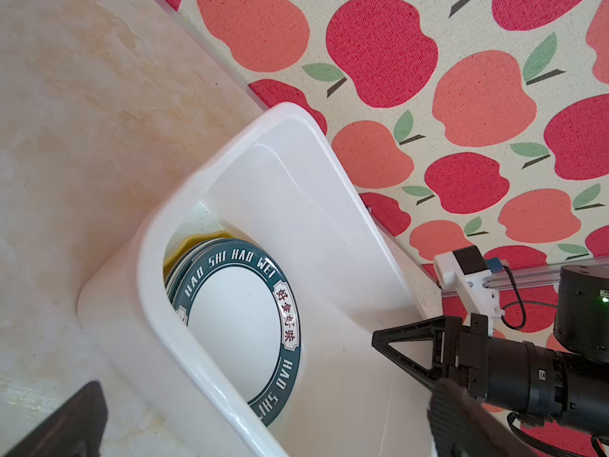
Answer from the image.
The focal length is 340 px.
how far should the hand go to the side and up or down to be in front of the white plastic bin @ x=344, y=453
Tell me briefly.
Slide 3.1 in to the right and 11.3 in down.
What's the along-axis gap between the gripper tips and the white plastic bin @ x=344, y=453? Tell me briefly.
5.5 in along the approach axis.
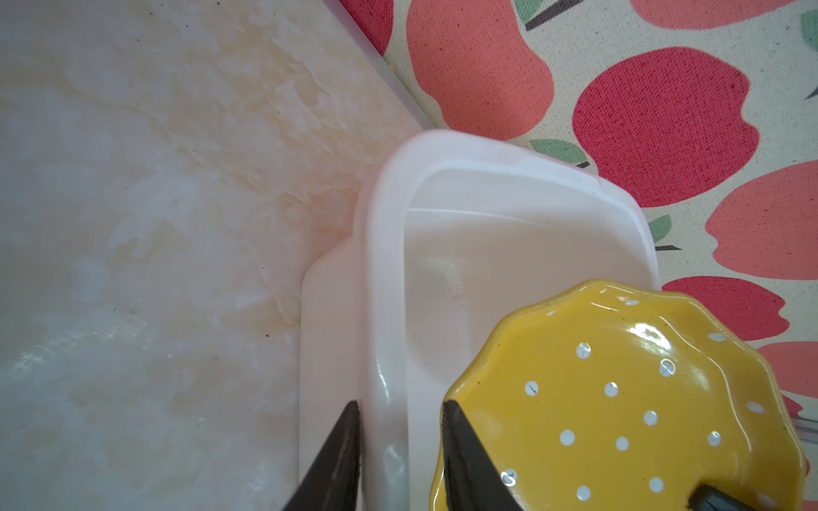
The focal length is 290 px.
What's the along-axis gap between the gripper tips and the yellow plate @ x=614, y=398? Tell me briefly.
1.5 in along the approach axis.
